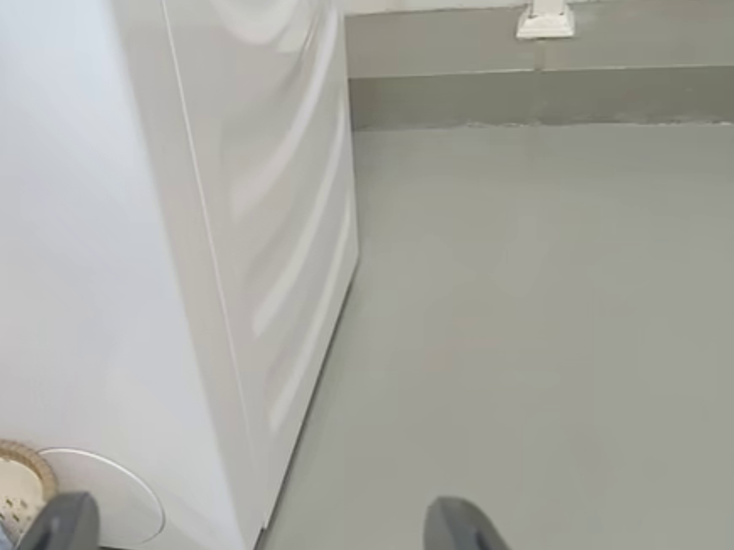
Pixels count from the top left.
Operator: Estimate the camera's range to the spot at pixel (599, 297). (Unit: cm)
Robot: 83.7 cm
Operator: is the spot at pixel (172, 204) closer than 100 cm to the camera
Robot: yes
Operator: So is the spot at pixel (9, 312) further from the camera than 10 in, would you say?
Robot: yes
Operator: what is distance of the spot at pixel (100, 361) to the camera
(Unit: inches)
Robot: 18.4 in
